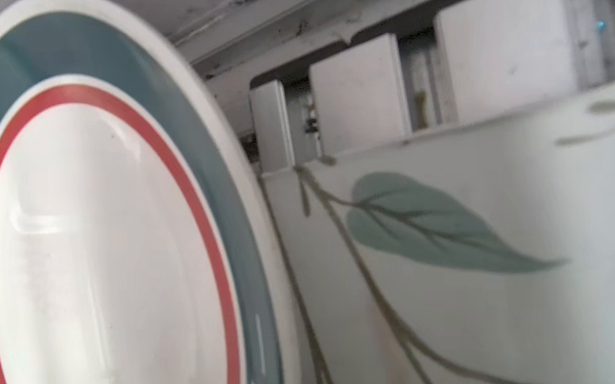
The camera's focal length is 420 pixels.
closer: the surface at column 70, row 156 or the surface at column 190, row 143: the surface at column 190, row 143
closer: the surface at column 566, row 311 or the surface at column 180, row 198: the surface at column 566, row 311
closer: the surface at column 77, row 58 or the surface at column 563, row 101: the surface at column 563, row 101
